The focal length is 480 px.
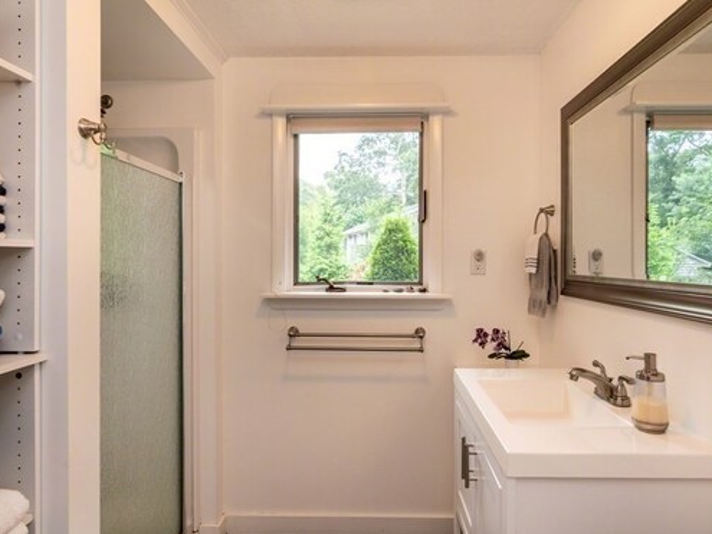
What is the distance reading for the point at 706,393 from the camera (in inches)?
45.1

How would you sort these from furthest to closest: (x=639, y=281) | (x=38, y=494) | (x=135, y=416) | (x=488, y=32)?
1. (x=488, y=32)
2. (x=135, y=416)
3. (x=639, y=281)
4. (x=38, y=494)

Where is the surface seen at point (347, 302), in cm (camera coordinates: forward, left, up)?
(220, 4, -16)

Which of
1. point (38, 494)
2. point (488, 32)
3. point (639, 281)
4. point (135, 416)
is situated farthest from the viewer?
point (488, 32)

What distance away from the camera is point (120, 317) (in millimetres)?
1544

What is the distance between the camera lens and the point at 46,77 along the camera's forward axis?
1077 millimetres

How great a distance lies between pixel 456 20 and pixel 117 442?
6.45 feet

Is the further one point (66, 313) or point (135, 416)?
point (135, 416)

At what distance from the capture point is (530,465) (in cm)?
106

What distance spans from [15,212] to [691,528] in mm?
1646

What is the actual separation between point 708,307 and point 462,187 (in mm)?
1250

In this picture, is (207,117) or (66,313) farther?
(207,117)

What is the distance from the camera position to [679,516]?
107cm

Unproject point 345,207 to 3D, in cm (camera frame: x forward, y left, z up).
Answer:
(227, 5, 28)

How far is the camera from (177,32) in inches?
67.9

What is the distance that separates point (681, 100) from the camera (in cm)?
120

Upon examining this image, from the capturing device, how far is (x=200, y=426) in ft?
7.01

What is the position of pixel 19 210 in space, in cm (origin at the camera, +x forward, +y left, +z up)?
(106, 76, 13)

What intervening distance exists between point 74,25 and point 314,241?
1.35 meters

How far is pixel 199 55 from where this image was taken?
1.93m

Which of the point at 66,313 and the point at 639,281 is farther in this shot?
the point at 639,281

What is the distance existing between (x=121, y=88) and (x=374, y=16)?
120cm

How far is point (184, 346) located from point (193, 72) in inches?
47.0
